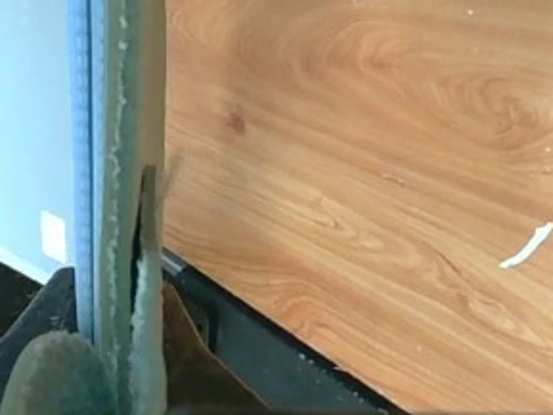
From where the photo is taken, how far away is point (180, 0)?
21.30 inches

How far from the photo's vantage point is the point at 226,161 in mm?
529

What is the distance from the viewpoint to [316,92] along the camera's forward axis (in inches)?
17.76

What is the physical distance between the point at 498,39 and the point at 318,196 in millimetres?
143

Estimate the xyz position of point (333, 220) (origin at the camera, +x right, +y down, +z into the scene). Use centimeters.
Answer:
(2.9, 0.7, 45.7)

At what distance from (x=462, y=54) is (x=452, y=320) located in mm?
123

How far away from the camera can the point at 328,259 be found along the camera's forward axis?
1.532 ft

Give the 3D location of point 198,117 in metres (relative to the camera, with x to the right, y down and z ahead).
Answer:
(-0.054, -0.060, 0.548)

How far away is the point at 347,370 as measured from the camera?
469 mm

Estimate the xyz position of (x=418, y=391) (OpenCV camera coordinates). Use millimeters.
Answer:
(69, 92, 428)

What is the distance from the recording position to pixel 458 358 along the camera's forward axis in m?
0.40

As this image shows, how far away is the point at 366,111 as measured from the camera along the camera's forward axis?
0.42 m

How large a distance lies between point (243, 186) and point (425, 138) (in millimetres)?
153

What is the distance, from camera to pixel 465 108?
375 millimetres

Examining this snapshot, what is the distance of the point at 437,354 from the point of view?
16.27 inches

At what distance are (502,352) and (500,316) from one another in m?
0.02
